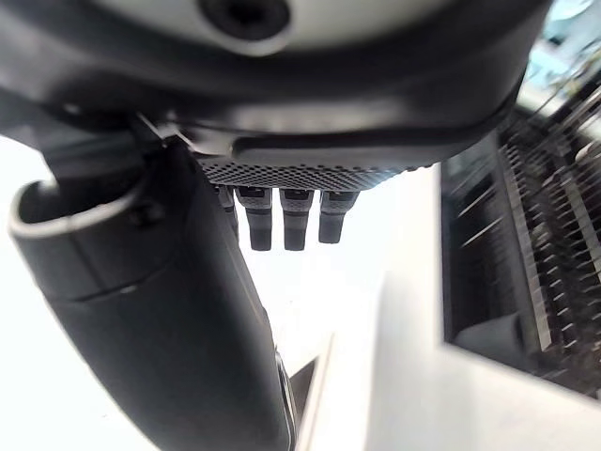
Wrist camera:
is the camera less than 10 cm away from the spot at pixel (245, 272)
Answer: Yes.
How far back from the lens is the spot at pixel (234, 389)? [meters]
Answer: Approx. 0.063 m.
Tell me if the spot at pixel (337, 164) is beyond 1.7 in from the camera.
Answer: Yes.
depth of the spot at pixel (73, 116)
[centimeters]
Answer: Approx. 4.4 cm.
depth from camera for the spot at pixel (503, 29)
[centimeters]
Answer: Approx. 4.0 cm.
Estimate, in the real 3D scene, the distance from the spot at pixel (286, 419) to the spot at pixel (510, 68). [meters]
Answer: Approx. 0.102 m.
